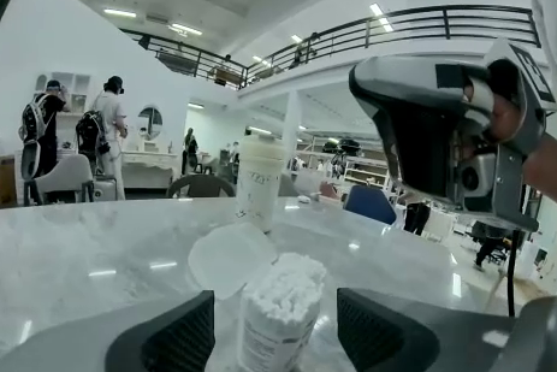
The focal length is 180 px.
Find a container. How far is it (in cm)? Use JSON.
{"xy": [262, 155], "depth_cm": 30.7}
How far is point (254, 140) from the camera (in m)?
0.30
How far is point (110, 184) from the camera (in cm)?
128.4
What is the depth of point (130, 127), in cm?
231.7
